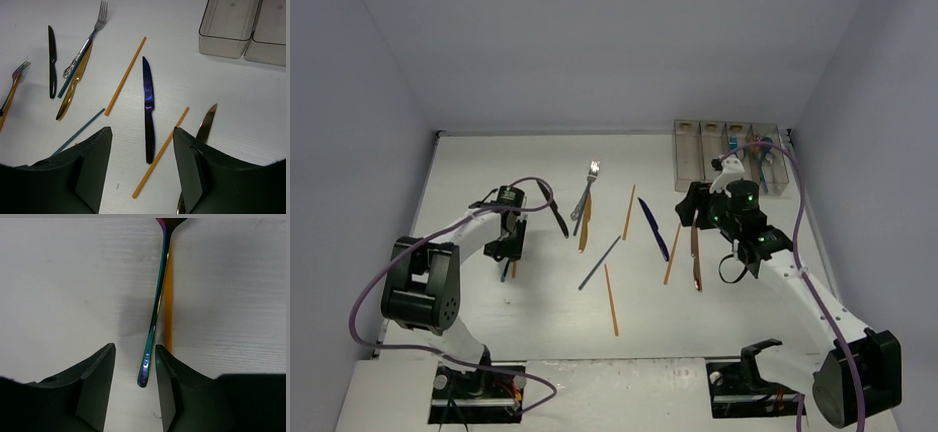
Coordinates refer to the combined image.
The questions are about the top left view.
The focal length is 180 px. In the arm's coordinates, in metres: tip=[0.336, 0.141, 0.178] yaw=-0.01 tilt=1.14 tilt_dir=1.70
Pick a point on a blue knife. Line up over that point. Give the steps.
Blue knife: at (147, 102)
Spot straight below the gripper: (170, 142)
Gap right in the picture ≈ -0.040 m
Gap up in the picture ≈ 0.077 m
Picture right, in the arm's axes = (cos(yaw), sin(yaw)) = (cos(-0.01), sin(-0.01)) = (1.000, -0.010)
Picture up, in the arm's axes = (-sin(yaw), cos(yaw)) = (0.010, 1.000)
Move = gap right × picture right + gap up × picture up = -0.040 × (1.000, -0.010) + 0.077 × (0.010, 1.000) = (-0.039, 0.077) m
Goal = tip + move = (0.336, 0.141) + (-0.039, 0.077) = (0.297, 0.218) m
Length of the move = √((-0.039)² + 0.077²) = 0.086 m
Already lined up (within 0.02 m)? 0.086 ≥ 0.02, so no
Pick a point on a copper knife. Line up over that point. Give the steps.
Copper knife: at (207, 122)
Spot straight below the gripper: (170, 142)
Gap right in the picture ≈ 0.065 m
Gap up in the picture ≈ 0.033 m
Picture right, in the arm's axes = (cos(yaw), sin(yaw)) = (cos(-0.01), sin(-0.01)) = (1.000, -0.010)
Picture up, in the arm's axes = (-sin(yaw), cos(yaw)) = (0.010, 1.000)
Move = gap right × picture right + gap up × picture up = 0.065 × (1.000, -0.010) + 0.033 × (0.010, 1.000) = (0.065, 0.032) m
Goal = tip + move = (0.336, 0.141) + (0.065, 0.032) = (0.401, 0.173) m
Length of the move = √(0.065² + 0.032²) = 0.072 m
Already lined up (within 0.02 m)? 0.072 ≥ 0.02, so no
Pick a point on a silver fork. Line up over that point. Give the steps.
Silver fork: at (87, 42)
Spot straight below the gripper: (170, 142)
Gap right in the picture ≈ -0.184 m
Gap up in the picture ≈ 0.234 m
Picture right, in the arm's axes = (cos(yaw), sin(yaw)) = (cos(-0.01), sin(-0.01)) = (1.000, -0.010)
Picture up, in the arm's axes = (-sin(yaw), cos(yaw)) = (0.010, 1.000)
Move = gap right × picture right + gap up × picture up = -0.184 × (1.000, -0.010) + 0.234 × (0.010, 1.000) = (-0.182, 0.236) m
Goal = tip + move = (0.336, 0.141) + (-0.182, 0.236) = (0.154, 0.377) m
Length of the move = √((-0.182)² + 0.236²) = 0.298 m
Already lined up (within 0.02 m)? 0.298 ≥ 0.02, so no
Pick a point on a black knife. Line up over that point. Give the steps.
Black knife: at (52, 59)
Spot straight below the gripper: (170, 142)
Gap right in the picture ≈ -0.285 m
Gap up in the picture ≈ 0.207 m
Picture right, in the arm's axes = (cos(yaw), sin(yaw)) = (cos(-0.01), sin(-0.01)) = (1.000, -0.010)
Picture up, in the arm's axes = (-sin(yaw), cos(yaw)) = (0.010, 1.000)
Move = gap right × picture right + gap up × picture up = -0.285 × (1.000, -0.010) + 0.207 × (0.010, 1.000) = (-0.283, 0.210) m
Goal = tip + move = (0.336, 0.141) + (-0.283, 0.210) = (0.053, 0.351) m
Length of the move = √((-0.283)² + 0.210²) = 0.352 m
Already lined up (within 0.02 m)? 0.352 ≥ 0.02, so no
